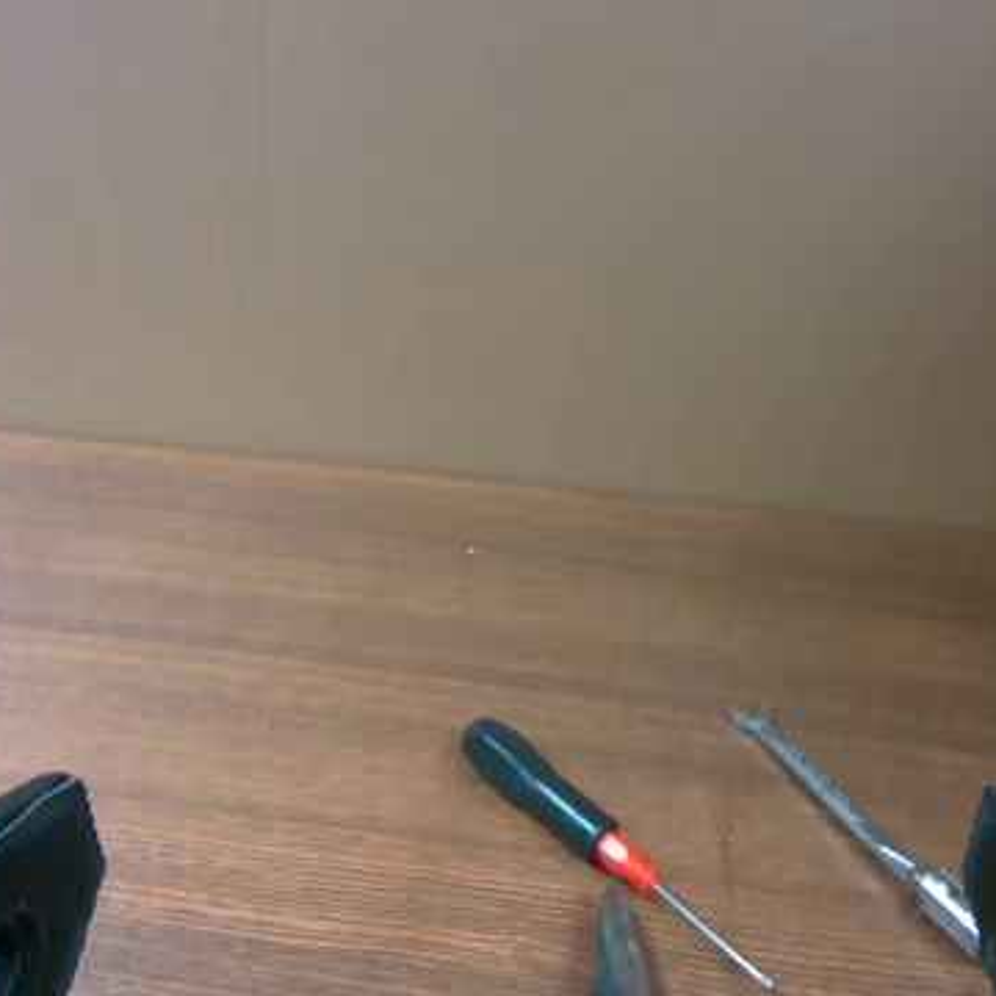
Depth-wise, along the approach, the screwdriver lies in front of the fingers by twenty-one centimetres.
